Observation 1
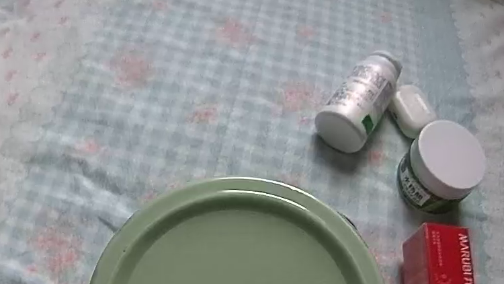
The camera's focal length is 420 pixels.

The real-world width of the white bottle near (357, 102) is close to 5 centimeters.
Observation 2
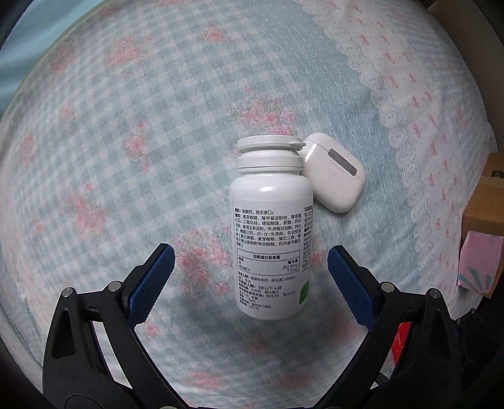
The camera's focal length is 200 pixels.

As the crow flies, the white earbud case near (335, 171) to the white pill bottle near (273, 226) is 7 centimeters.
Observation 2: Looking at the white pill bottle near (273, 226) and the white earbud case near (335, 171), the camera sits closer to the white pill bottle.
